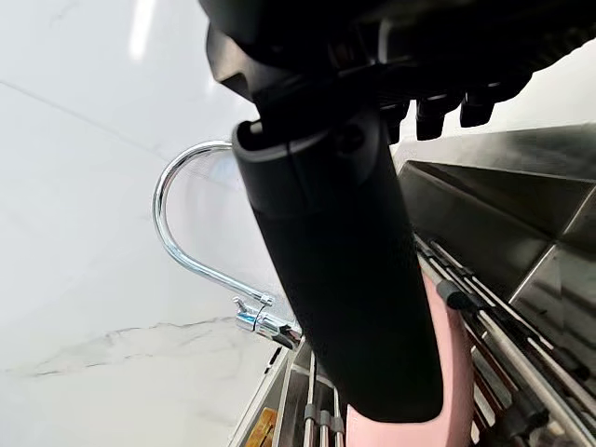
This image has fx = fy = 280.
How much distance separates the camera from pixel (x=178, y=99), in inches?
It's roughly 18.4 inches from the lens.
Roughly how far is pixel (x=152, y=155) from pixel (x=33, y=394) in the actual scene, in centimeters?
About 47.1 centimeters apart.
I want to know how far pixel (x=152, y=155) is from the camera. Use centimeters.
47.5 centimeters.
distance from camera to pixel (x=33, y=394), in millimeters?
Estimated at 478 millimeters.
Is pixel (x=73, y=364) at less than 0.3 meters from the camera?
no
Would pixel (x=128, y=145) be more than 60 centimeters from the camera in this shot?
no
